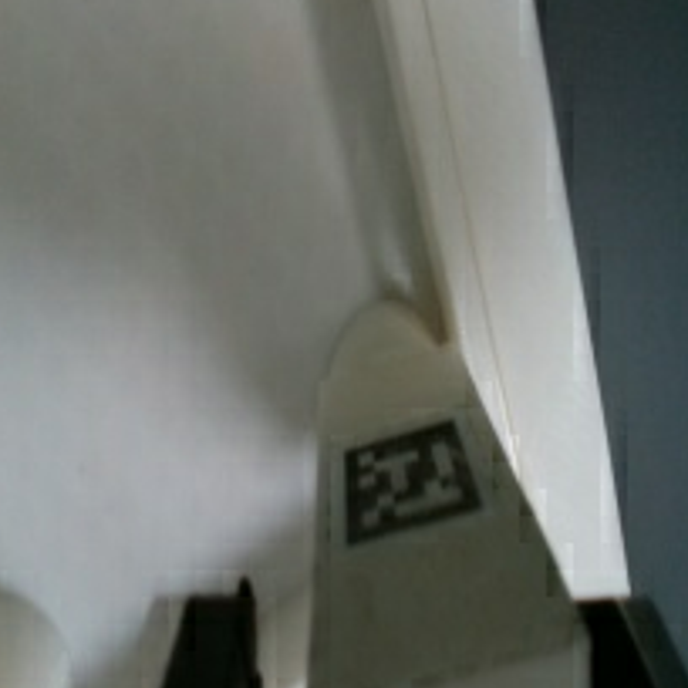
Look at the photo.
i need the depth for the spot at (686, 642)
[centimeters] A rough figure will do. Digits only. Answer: 17
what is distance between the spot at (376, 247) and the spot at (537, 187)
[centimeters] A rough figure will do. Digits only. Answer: 4
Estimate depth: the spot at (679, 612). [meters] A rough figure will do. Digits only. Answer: 0.17
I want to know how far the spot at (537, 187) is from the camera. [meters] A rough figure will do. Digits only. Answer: 0.11
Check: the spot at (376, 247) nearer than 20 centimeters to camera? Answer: Yes.
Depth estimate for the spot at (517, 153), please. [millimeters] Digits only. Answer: 110
